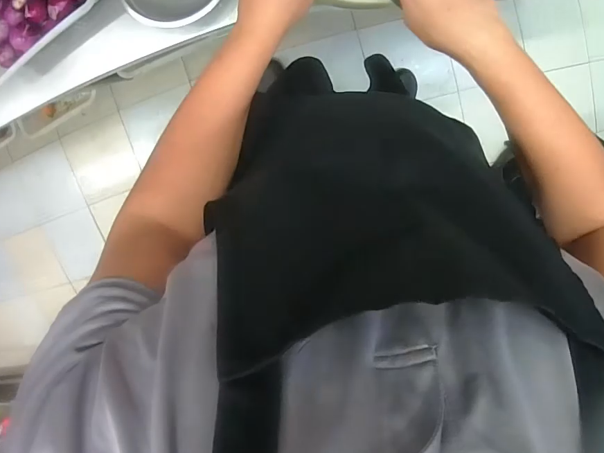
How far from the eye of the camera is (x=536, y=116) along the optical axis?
0.312 meters

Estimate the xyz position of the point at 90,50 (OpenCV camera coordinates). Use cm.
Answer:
(-35.3, -28.0, 59.2)

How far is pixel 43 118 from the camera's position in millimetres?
1200

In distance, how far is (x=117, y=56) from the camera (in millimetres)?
596

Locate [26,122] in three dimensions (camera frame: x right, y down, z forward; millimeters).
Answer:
(-939, -332, 1182)

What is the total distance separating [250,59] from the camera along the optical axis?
41.3cm

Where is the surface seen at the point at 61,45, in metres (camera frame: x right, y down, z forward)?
(-0.413, -0.296, 0.587)

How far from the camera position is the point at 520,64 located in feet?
1.007

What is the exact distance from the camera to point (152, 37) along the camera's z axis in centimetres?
57.4

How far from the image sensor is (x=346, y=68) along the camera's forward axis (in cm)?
130.9

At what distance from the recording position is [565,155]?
0.315 m

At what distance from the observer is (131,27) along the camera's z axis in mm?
573
